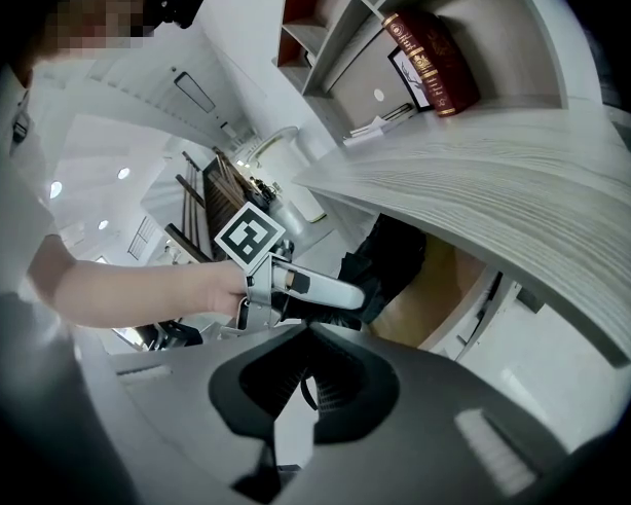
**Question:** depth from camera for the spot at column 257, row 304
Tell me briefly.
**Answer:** The spot at column 257, row 304 appears at a camera distance of 0.162 meters.

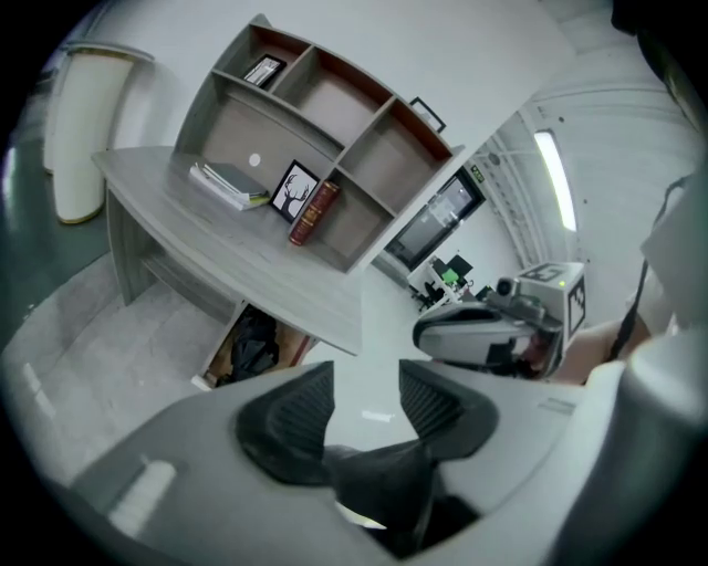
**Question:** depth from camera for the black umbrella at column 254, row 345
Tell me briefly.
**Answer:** The black umbrella at column 254, row 345 appears at a camera distance of 0.296 meters.

